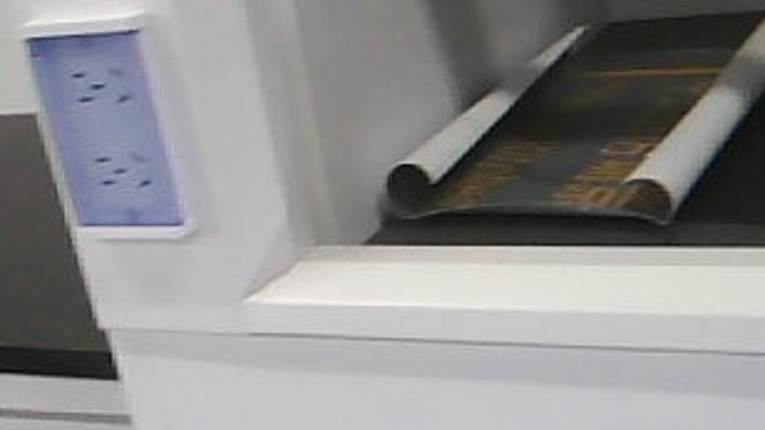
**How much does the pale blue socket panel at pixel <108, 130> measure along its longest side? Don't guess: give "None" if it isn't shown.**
That's around 9.5 centimetres.

